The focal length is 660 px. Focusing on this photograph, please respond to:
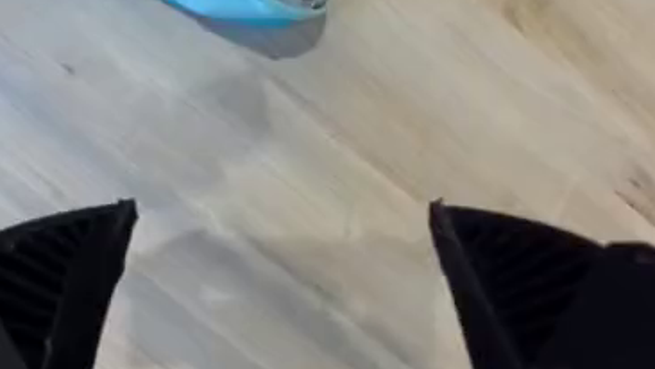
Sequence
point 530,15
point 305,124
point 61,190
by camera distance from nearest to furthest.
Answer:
point 61,190, point 305,124, point 530,15

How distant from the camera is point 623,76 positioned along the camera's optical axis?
47.3 cm

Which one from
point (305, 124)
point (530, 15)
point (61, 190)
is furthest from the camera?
point (530, 15)

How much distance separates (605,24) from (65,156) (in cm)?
37.7

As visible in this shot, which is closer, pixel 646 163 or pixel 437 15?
pixel 437 15

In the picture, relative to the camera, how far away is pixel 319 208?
428mm

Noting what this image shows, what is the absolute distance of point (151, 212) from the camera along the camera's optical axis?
0.406m

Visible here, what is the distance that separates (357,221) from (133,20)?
7.62 inches

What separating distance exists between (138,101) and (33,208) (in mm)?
93

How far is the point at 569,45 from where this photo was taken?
0.466m

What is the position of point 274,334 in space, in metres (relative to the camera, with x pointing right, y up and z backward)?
(-0.034, -0.095, -0.421)

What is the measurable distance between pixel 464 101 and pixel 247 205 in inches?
6.38

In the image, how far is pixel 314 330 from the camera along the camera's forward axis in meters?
0.426

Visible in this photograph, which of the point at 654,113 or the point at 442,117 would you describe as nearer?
the point at 442,117

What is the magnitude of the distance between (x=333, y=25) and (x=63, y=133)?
18.7 cm

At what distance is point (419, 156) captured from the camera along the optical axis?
0.442 m

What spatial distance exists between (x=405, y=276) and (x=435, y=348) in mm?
51

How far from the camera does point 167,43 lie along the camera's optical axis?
41.0cm

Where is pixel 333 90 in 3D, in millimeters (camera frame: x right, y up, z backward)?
(4, 62, -431)

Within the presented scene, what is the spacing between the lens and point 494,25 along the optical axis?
0.455 metres

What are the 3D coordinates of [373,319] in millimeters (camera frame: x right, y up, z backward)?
(29, -88, -434)

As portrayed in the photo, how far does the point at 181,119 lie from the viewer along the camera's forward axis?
411mm
